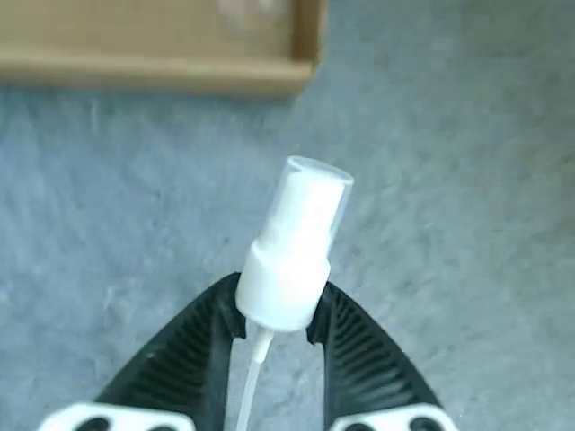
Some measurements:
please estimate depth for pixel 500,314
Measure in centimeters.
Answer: Close to 24.7 centimeters.
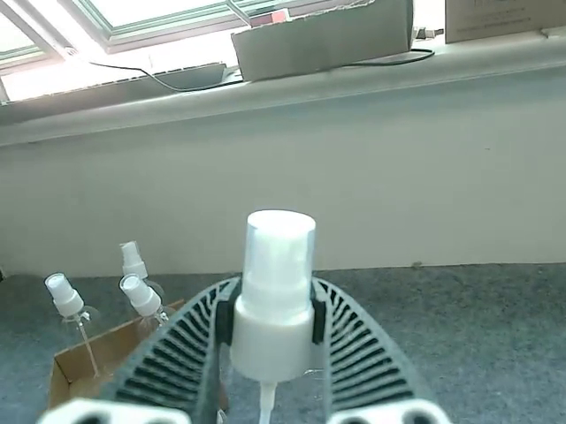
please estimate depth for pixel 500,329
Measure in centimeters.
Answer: Close to 40.4 centimeters.
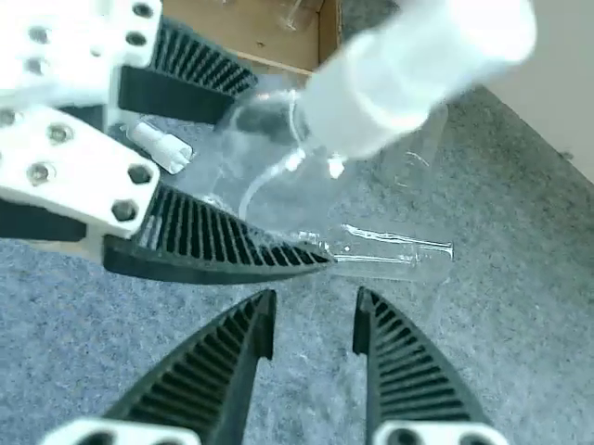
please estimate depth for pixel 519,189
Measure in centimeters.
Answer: Close to 40.6 centimeters.
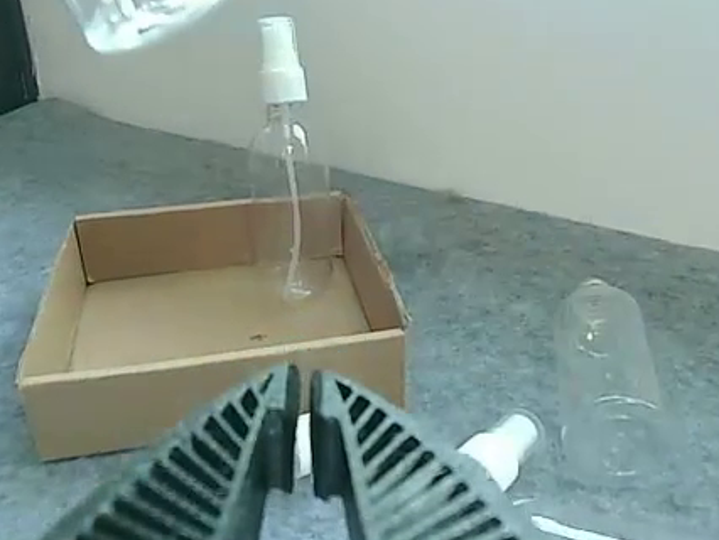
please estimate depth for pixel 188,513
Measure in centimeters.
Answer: Close to 9.5 centimeters.
